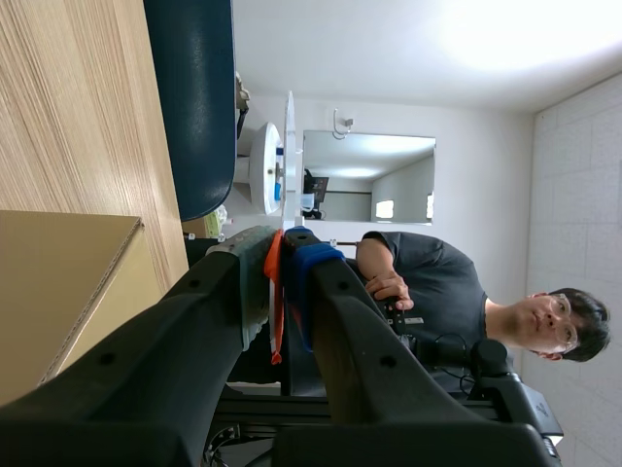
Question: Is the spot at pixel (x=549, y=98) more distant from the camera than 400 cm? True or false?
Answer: false

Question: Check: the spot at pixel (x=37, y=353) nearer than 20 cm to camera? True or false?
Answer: true

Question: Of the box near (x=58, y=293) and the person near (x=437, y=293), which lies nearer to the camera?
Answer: the box

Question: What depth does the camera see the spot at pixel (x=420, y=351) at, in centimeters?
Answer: 104.2 cm

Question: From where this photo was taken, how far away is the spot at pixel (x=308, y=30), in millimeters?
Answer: 1797 mm

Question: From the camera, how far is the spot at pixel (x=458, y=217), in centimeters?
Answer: 265.7 cm

